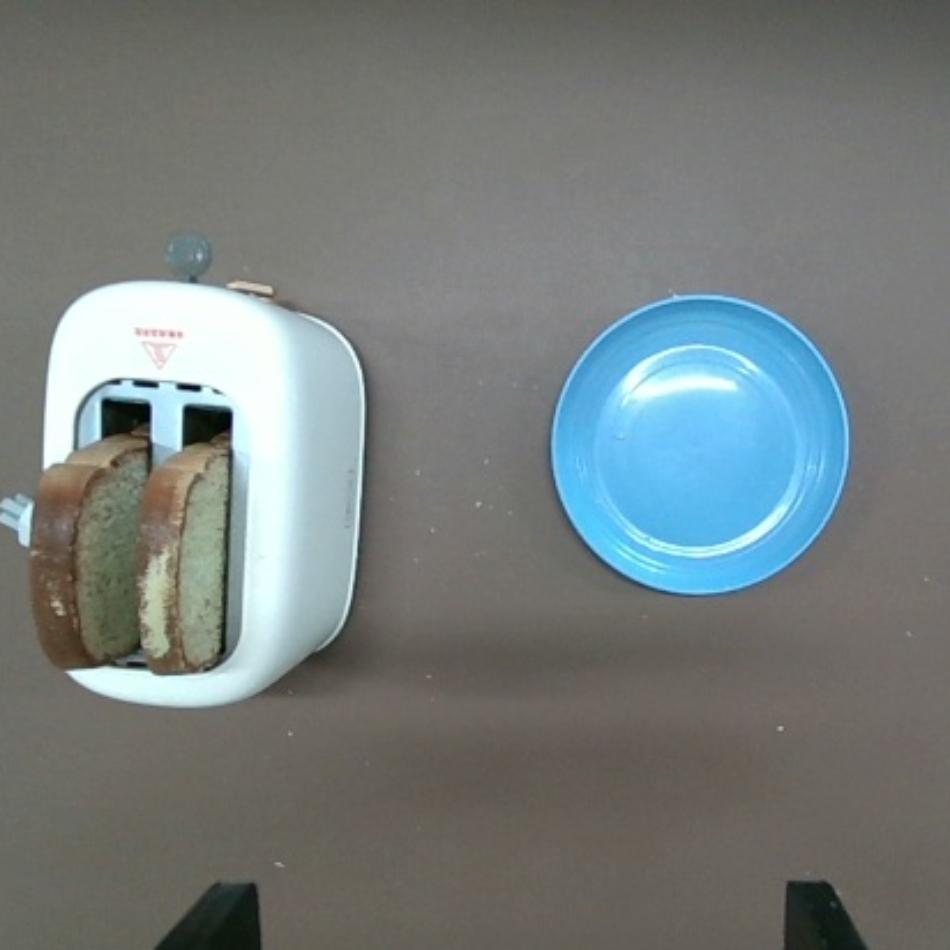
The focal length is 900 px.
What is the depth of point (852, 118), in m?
0.590
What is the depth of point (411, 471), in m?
0.617
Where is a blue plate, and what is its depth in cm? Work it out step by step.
Position in the image: (699, 420)
Edge pixels: (699, 296), (699, 593)
Apparent span = 593 - 296 = 297 px
Real span ≈ 19.8 cm
Depth = focal length × real span / apparent span = 900 × 19.8 / 297 = 60.0 cm
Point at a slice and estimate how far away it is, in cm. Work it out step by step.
Position in the image: (84, 517)
Edge pixels: (79, 668), (93, 443)
Apparent span = √((93 - 79)² + (668 - 443)²) = 225 px
Real span ≈ 10.7 cm
Depth = focal length × real span / apparent span = 900 × 10.7 / 225 = 42.8 cm
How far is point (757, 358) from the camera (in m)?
0.599
